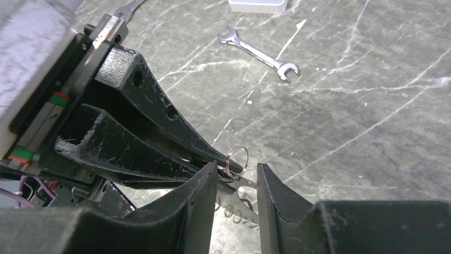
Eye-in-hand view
The estimated depth of the wrench @ column 231, row 39 from the camera is 45.4 cm.
The lateral offset of the wrench @ column 231, row 39 from the gripper fingertips is 2.4 cm left.
